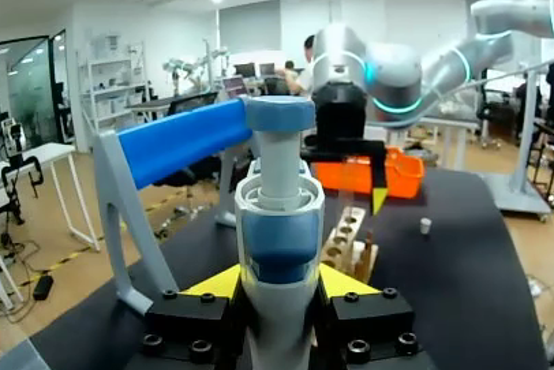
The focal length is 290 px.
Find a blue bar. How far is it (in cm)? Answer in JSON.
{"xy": [164, 145], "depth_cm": 33.5}
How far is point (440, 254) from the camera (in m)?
0.453
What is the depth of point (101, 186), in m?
0.288
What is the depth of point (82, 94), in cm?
396.3
